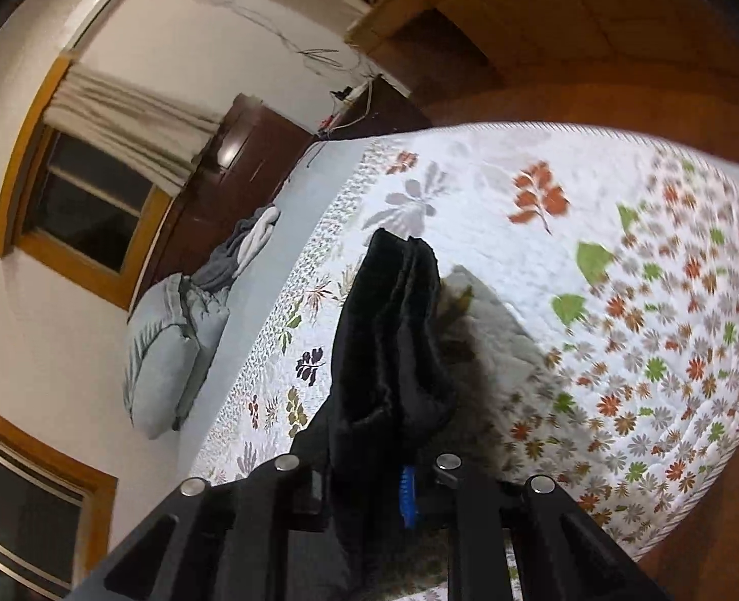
Q: Would the spot at column 221, row 209 be more than 1.3 m from the camera in this shot?
A: yes
Q: Tell me how far into the scene the spot at column 224, row 105 sits, measured from the camera. Measure in m. Round it. Number only.
A: 1.5
Q: I need to know if the spot at column 450, row 278 is closer than 0.43 m to the camera.
A: yes
Q: Are the camera and the spot at column 608, row 167 separated by more than 0.3 m?
A: no
Q: What is the distance between the camera and the spot at column 497, row 81? Measure in m. Round it. Number only.
A: 1.3
